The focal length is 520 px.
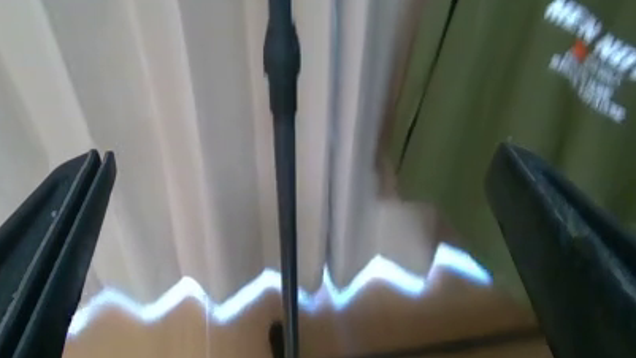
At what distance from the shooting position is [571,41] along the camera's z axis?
1.689 feet

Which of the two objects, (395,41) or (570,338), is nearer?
(570,338)

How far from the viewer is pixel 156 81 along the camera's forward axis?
0.68 m

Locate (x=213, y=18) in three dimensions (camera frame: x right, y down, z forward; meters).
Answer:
(-0.131, -0.200, 0.630)

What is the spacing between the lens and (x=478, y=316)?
1.09m

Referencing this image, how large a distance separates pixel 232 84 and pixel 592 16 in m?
0.42

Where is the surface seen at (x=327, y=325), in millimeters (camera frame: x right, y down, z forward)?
(17, 303, 1064)

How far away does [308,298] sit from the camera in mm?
1084

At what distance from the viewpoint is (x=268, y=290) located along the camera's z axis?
104.5 cm

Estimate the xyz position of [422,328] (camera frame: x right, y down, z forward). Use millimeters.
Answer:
(210, 306, 1069)

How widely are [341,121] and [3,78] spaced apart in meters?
0.47

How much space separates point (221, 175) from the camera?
2.661 feet

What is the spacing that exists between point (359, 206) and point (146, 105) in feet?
1.32

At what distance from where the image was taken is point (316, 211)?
87.9cm

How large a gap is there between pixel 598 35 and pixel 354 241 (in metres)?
0.57

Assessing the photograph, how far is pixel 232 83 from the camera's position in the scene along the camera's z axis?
702mm

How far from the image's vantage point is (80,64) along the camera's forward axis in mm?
646

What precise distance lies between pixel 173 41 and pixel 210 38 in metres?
0.05

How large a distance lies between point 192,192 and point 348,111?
0.28m
